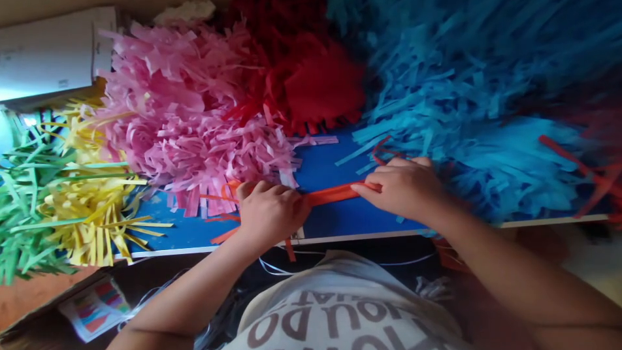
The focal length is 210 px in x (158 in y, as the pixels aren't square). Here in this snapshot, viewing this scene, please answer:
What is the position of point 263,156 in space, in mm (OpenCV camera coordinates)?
(-78, -40, 333)

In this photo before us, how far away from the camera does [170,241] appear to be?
0.335m

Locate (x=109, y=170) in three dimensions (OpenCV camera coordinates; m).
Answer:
(-0.357, -0.011, 0.340)

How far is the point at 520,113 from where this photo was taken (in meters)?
0.313

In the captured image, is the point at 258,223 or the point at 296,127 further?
the point at 296,127

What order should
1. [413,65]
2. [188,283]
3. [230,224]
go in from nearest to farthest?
[188,283]
[413,65]
[230,224]

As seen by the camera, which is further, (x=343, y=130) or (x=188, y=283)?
(x=343, y=130)

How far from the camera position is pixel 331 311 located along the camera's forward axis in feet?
0.728

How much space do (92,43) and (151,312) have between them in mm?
571

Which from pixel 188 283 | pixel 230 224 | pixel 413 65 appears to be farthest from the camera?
pixel 230 224

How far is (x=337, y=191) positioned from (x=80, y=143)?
16.94 inches

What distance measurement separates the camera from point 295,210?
0.287m

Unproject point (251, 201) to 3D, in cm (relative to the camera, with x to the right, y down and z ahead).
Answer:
(-8.4, 4.9, 28.4)

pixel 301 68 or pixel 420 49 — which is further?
pixel 301 68

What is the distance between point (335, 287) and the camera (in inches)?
11.79

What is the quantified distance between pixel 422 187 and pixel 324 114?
202 mm

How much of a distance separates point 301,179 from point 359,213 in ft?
0.375

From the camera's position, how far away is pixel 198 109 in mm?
348

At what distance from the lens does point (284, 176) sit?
1.129 feet

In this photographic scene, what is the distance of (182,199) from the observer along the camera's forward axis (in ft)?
1.107

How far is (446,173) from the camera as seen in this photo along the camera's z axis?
1.044 ft

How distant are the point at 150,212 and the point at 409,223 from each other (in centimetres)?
43.5

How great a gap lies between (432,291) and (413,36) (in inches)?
19.72
